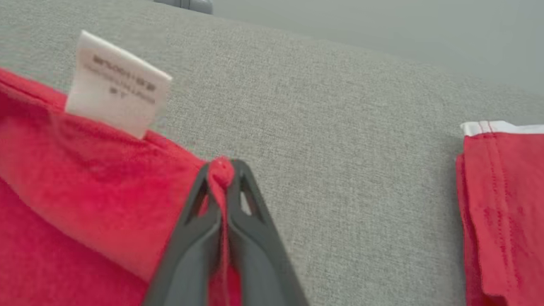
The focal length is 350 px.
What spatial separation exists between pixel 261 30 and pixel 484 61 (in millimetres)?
474

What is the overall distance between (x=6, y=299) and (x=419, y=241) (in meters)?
0.205

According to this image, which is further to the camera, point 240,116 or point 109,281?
point 240,116

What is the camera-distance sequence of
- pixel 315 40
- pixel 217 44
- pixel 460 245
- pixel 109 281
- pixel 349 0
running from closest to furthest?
1. pixel 109 281
2. pixel 460 245
3. pixel 217 44
4. pixel 315 40
5. pixel 349 0

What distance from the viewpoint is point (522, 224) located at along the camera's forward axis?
0.199 metres

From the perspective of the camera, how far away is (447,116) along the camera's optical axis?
296 mm

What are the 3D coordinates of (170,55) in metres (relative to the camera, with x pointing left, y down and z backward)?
(0.078, -0.076, -0.260)

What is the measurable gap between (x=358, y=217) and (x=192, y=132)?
0.108 meters

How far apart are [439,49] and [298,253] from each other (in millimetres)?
563

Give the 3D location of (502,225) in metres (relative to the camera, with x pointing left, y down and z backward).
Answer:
(-0.117, 0.037, -0.201)

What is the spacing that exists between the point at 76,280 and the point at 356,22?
1.925 feet

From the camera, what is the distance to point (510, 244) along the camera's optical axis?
196 millimetres

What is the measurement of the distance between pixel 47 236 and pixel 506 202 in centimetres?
23.5

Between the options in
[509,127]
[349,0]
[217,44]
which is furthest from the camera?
[349,0]

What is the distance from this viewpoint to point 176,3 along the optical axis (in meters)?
0.609

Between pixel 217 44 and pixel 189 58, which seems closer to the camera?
pixel 189 58

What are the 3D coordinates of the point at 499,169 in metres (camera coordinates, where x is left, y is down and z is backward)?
(-0.128, 0.009, -0.223)

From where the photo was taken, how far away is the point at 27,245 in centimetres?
14.1

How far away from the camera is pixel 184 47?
0.273 meters

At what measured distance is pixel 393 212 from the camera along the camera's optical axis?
0.215 metres

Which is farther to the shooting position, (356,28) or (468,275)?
(356,28)

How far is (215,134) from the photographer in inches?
8.49

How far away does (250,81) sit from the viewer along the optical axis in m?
0.261
